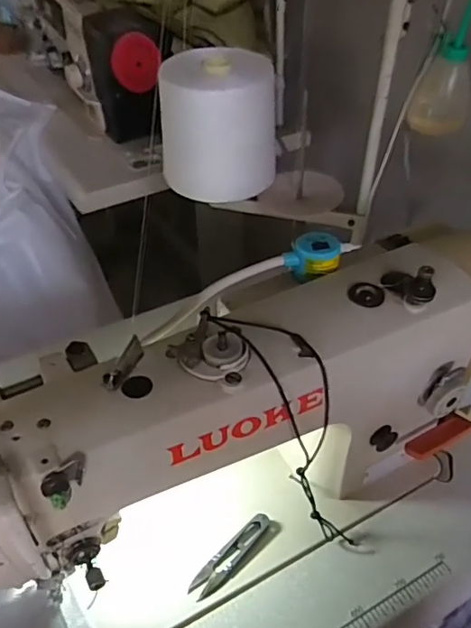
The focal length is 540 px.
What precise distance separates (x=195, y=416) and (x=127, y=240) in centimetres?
177.5

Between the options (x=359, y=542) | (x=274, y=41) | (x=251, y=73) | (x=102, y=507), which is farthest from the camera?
(x=274, y=41)

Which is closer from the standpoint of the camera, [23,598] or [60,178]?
[23,598]

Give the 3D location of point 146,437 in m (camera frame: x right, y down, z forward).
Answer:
(-0.059, 0.083, 0.351)

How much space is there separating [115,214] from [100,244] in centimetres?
13.7

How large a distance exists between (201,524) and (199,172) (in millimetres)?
515

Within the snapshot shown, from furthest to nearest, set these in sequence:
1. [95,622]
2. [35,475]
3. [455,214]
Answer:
[455,214] > [95,622] > [35,475]

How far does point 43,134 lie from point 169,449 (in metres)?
1.111

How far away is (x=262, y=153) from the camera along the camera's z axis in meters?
0.801

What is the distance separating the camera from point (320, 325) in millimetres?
414

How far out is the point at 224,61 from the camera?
0.787 metres

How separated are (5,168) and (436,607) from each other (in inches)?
42.62

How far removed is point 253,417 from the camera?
38.2cm

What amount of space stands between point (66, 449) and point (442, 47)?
0.628m

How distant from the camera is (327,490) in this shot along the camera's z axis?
53.9 cm

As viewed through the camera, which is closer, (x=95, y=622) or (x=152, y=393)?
(x=152, y=393)

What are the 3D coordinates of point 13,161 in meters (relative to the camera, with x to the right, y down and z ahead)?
(-0.444, -0.297, 1.147)

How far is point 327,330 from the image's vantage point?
0.408 meters

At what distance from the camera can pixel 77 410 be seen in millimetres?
348

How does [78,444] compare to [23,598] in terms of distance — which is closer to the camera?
[78,444]

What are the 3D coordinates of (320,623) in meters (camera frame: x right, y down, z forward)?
(0.076, 0.276, 0.440)

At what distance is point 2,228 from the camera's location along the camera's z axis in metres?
1.071

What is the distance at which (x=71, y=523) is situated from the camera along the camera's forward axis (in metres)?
0.348
